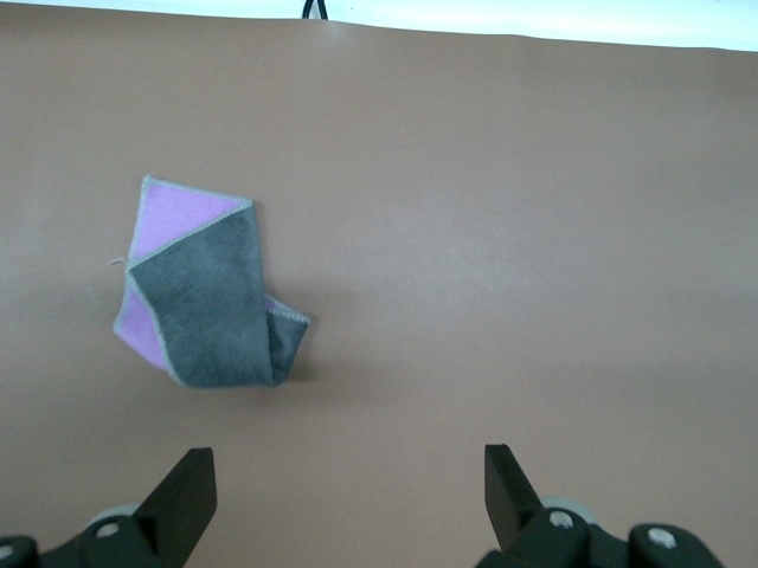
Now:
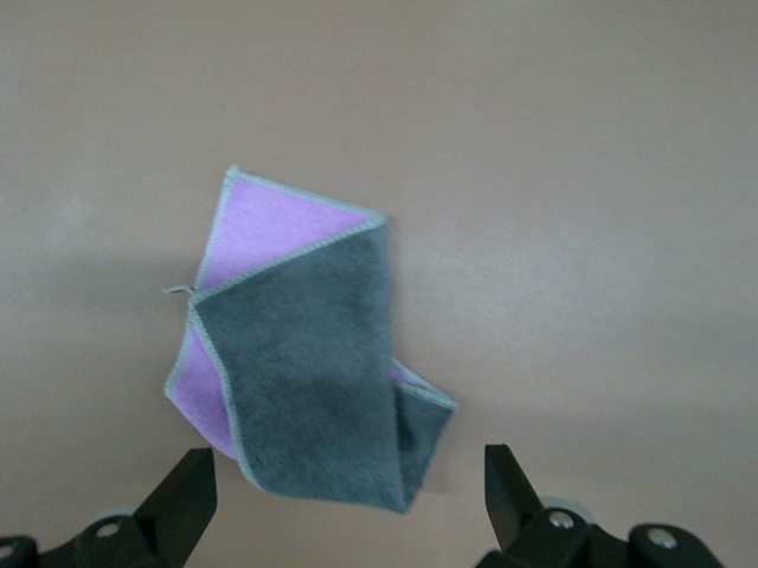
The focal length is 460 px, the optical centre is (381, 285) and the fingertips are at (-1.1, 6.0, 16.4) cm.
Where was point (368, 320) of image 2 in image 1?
[246, 269]
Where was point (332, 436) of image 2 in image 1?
[224, 343]
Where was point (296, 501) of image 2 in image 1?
[208, 391]
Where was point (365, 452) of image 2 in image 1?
[246, 350]
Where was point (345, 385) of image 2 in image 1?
[232, 311]
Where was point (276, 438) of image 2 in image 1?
[190, 350]
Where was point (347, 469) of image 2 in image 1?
[235, 362]
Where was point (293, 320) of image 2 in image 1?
[196, 273]
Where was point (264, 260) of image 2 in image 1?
[174, 237]
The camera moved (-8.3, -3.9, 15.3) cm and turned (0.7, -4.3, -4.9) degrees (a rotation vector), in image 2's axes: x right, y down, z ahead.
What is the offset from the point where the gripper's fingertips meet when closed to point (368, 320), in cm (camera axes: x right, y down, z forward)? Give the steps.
In image 1: (246, 269)
Lens distortion: small
Corrected for the turn = (246, 269) rotated by (-0.7, 4.3, 4.9) degrees = (284, 265)
Parallax in x = 284 - 368 = -84 px
Pixels from centre = 284 - 381 = -97 px
Depth = (focal length * move right - pixels from centre * move ahead) / parallax = (460 * (-8.3) - (-97) * 15.3) / (-84) = (-3818 - (-1484.1)) / (-84) = -2333.9 / (-84) = 27.8 cm
Right of the camera = (x - centre x) * depth / focal length = (368 - 381) * 27.8 / 460 = -0.8 cm
Down from the camera = (y - centre y) * depth / focal length = (320 - 285) * 27.8 / 460 = 2.1 cm
Offset = (right, down, depth) - fingertips = (-0.8, 2.1, 27.8) - (-1.1, 6.0, 16.4) = (0.3, -3.9, 11.4) cm
Between the fingers? no
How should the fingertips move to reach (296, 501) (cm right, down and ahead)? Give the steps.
In image 1: (208, 391)
Lens distortion: small
Corrected for the turn = (208, 391) rotated by (-0.7, 4.3, 4.9) degrees = (238, 381)
Parallax in y = 381 - 501 = -120 px
Pixels from centre = 381 - 285 = 96 px
Depth = (focal length * move down - pixels from centre * move ahead) / parallax = (460 * (-3.9) - 96 * 15.3) / (-120) = (-1794 - 1468.8) / (-120) = -3262.8 / (-120) = 27.2 cm
Right of the camera = (x - centre x) * depth / focal length = (296 - 381) * 27.2 / 460 = -5.0 cm
Down from the camera = (y - centre y) * depth / focal length = (501 - 285) * 27.2 / 460 = 12.8 cm
Offset = (right, down, depth) - fingertips = (-5.0, 12.8, 27.2) - (-1.1, 6.0, 16.4) = (-3.9, 6.8, 10.8) cm
Between the fingers? no
